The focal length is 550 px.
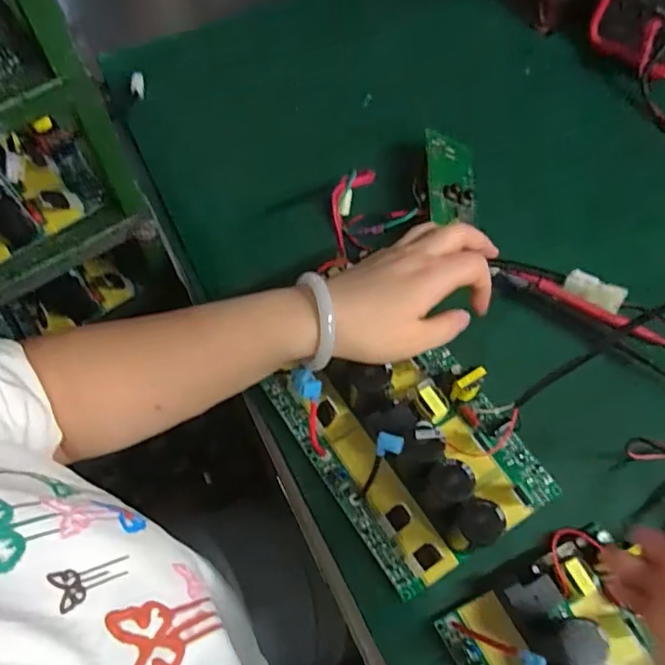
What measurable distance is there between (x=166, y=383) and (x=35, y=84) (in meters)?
0.192

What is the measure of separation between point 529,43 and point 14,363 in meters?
0.547

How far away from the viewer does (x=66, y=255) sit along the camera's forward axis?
0.448 meters

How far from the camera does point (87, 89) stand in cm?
37.7

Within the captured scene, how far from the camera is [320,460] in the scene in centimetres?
39.3

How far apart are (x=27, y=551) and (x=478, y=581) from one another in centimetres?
27.7

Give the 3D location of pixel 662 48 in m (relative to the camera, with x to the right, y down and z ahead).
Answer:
(0.292, -0.243, 0.536)

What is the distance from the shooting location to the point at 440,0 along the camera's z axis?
607 mm

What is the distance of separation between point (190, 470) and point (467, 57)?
73.3 cm

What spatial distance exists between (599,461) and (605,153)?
0.977 feet

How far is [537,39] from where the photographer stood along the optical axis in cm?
58.8

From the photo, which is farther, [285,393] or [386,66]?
[386,66]

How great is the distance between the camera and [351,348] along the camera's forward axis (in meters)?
0.350

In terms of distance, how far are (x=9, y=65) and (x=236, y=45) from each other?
0.272m

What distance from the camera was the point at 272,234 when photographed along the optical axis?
1.701 ft

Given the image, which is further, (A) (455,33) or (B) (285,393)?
(A) (455,33)

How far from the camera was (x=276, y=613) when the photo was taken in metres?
0.482

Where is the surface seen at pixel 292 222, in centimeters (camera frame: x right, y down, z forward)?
(-3.7, -9.2, 51.5)

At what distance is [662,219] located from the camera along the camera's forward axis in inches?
19.92

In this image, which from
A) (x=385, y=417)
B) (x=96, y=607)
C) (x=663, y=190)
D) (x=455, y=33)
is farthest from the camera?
(x=455, y=33)

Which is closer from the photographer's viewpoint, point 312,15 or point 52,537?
point 52,537

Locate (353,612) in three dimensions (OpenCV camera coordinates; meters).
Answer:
(0.015, 0.213, 0.383)

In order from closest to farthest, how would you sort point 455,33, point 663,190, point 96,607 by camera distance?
point 96,607 → point 663,190 → point 455,33
